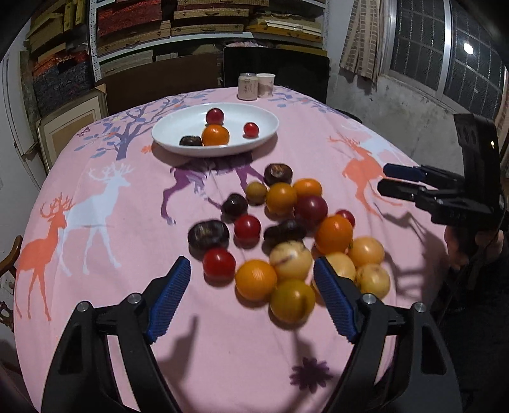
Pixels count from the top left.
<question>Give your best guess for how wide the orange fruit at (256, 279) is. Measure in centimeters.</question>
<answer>I'd estimate 3.6 cm.</answer>
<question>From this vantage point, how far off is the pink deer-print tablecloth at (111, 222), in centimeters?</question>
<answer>Around 21.2 cm.</answer>
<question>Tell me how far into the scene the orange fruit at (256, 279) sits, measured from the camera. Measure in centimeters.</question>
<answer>About 15.2 cm from the camera.</answer>
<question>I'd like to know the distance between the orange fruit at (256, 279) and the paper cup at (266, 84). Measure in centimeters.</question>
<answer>The distance is about 62.9 cm.</answer>
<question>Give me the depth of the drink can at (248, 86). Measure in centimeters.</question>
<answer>Estimated at 53.3 cm.</answer>
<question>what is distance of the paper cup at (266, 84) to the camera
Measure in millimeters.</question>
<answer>560 mm from the camera.</answer>
